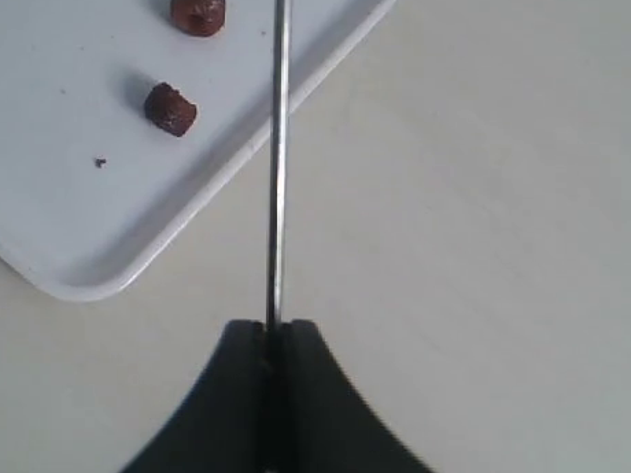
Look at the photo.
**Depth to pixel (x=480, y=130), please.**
About 14.8 in

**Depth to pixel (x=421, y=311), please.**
About 13.5 in

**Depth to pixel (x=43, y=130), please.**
About 12.6 in

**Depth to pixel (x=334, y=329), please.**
About 13.1 in

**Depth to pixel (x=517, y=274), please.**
About 14.2 in

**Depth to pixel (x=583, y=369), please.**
About 14.0 in

